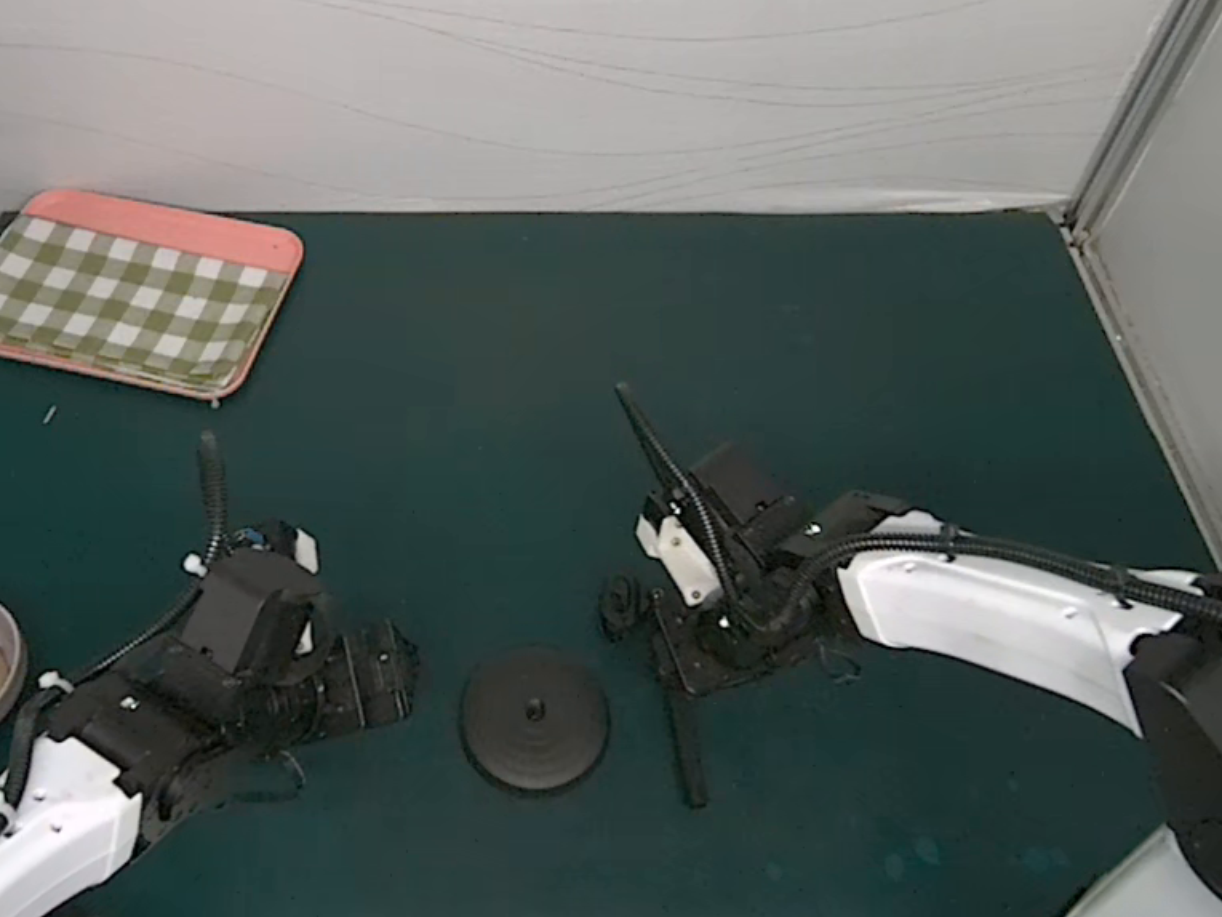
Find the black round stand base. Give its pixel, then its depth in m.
(525, 722), 0.882 m
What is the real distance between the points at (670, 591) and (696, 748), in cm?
13.4
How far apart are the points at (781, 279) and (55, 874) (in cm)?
88.6
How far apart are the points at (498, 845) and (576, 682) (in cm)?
13.2
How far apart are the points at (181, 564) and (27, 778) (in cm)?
14.3
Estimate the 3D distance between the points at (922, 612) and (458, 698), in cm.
40.3
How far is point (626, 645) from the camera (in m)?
0.932
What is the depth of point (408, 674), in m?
0.813
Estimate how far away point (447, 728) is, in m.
0.895
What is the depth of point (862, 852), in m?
0.838
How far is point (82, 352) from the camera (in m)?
1.116
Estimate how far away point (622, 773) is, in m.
0.871
